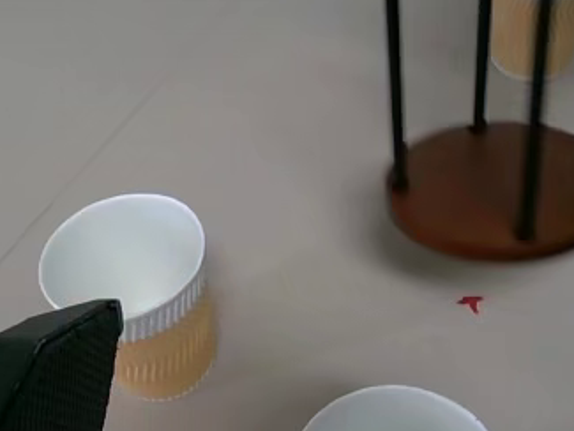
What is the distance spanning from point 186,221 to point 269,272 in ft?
0.310

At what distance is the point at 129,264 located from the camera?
32.4 centimetres

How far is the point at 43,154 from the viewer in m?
0.472

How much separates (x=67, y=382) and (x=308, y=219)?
1.073ft

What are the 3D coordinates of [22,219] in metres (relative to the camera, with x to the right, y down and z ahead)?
(-0.165, 0.003, 0.432)

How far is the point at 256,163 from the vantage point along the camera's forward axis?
443 millimetres

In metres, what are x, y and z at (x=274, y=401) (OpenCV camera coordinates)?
(-0.006, 0.090, 0.331)

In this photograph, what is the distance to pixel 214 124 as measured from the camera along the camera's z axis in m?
0.474

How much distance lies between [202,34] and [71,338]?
1.617 ft

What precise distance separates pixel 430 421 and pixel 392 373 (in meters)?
0.094

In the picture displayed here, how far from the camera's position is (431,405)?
234 millimetres

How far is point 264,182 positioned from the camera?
430 millimetres

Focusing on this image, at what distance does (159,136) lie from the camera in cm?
47.2

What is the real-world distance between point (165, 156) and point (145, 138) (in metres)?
0.025

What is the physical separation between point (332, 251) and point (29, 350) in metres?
0.317

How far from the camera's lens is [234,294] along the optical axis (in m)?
0.376

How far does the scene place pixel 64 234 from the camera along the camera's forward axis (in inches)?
12.08

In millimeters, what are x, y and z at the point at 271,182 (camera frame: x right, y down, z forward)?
(-10, -19, 429)
